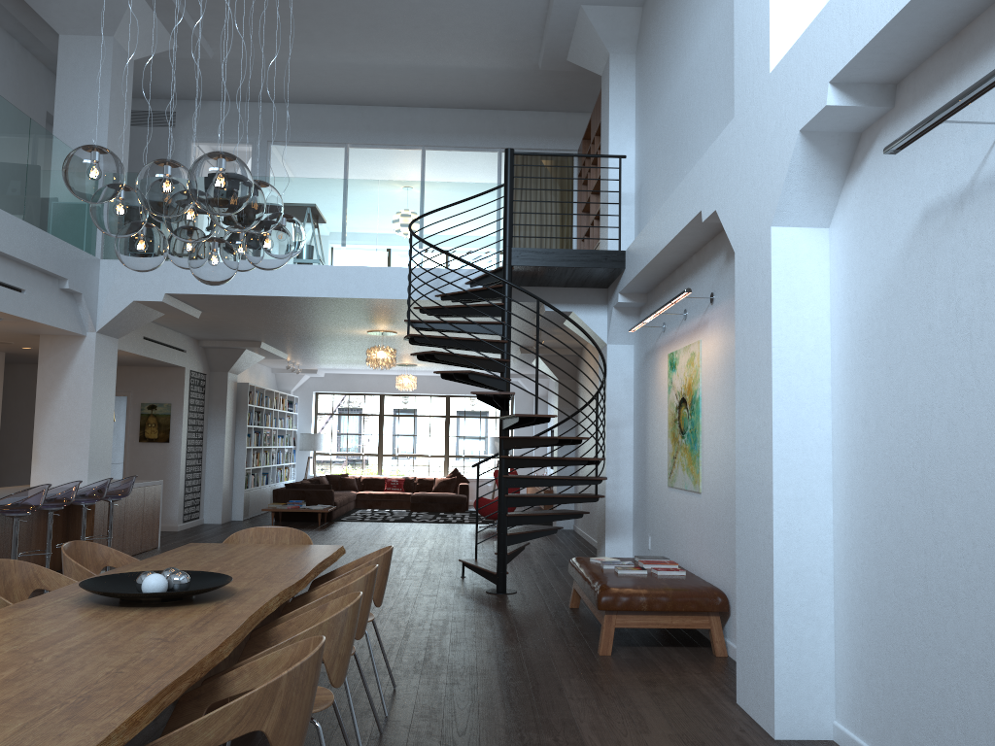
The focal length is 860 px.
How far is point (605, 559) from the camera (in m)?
7.144
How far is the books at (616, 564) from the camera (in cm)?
684.4
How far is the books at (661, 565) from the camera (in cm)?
689.5
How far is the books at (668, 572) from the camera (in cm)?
656.5
